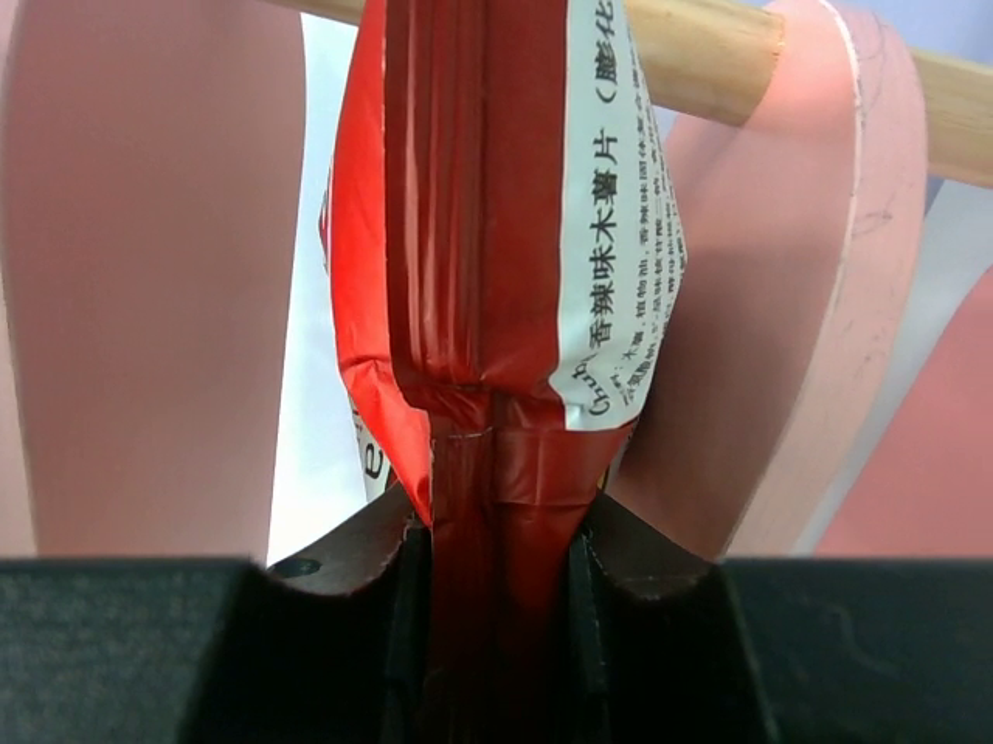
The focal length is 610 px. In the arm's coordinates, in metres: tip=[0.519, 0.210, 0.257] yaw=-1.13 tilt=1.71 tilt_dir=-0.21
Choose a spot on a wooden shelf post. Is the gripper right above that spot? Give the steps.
Wooden shelf post: pixel (700, 55)
Where the gripper would land: (495, 457)
Offset right in the image: about 0.111 m
Offset up in the image: about 0.032 m
Image right, in the arm's axes = (cos(yaw), sin(yaw)) = (cos(-1.13), sin(-1.13)) = (0.427, -0.904)
Image up, in the arm's axes = (-sin(yaw), cos(yaw)) = (0.904, 0.427)
Move = offset right * image right + offset up * image up = 0.111 * (0.427, -0.904) + 0.032 * (0.904, 0.427) = (0.076, -0.087) m
Target = tip + move = (0.519, 0.210) + (0.076, -0.087) = (0.595, 0.123) m
Length of the move = sqrt(0.076^2 + (-0.087)^2) = 0.116 m
Lined up (within 0.02 m)? 0.116 >= 0.02, so no
